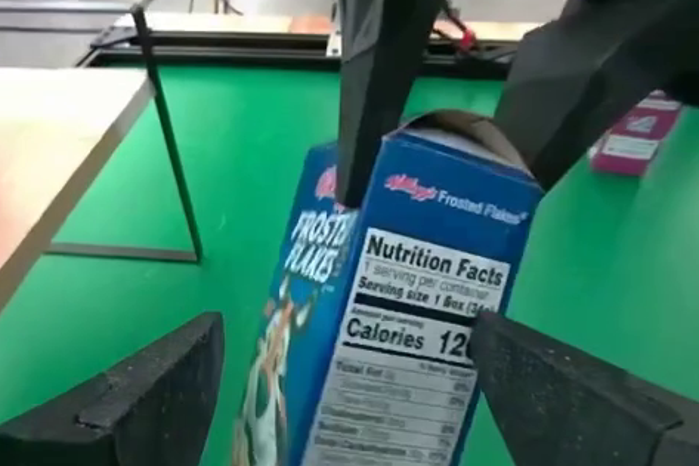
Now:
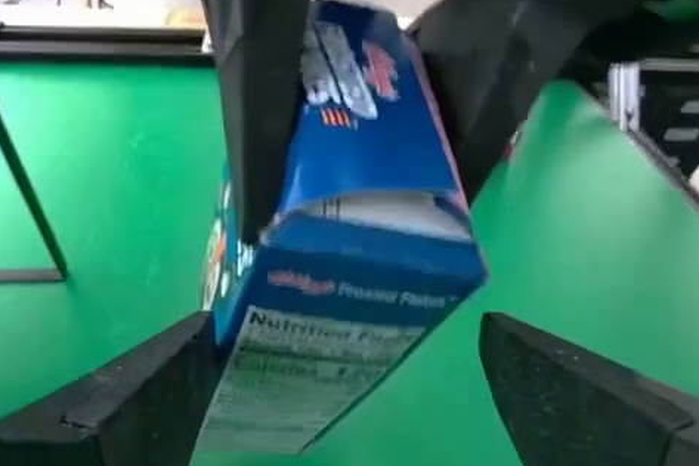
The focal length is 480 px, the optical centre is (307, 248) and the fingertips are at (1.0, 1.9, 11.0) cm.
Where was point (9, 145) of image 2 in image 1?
[173, 141]
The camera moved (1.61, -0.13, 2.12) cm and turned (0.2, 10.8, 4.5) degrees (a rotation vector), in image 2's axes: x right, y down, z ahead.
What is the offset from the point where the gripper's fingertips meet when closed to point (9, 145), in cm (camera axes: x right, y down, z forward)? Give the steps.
Same point in image 1: (173, 141)
Lens distortion: small
Without the rotation = (173, 141) rotated by (-0.2, -10.8, -4.5) degrees = (60, 150)
Parallax in x = 60 - 9 = 51 px
Pixels from centre = 60 - 307 = -247 px
Depth = (focal length · move right - pixels from centre · move ahead) / parallax = (480 · 1.61 - (-247) · 2.12) / 51 = (772.8 - (-523.64)) / 51 = 1296.44 / 51 = 25.4 cm
Right of the camera ≈ -15.9 cm
Down from the camera ≈ -5.5 cm
From the fingertips = (right, down, depth) - fingertips = (-15.9, -5.5, 25.4) - (1.0, 1.9, 11.0) = (-16.9, -7.4, 14.4) cm
Between the fingers? no
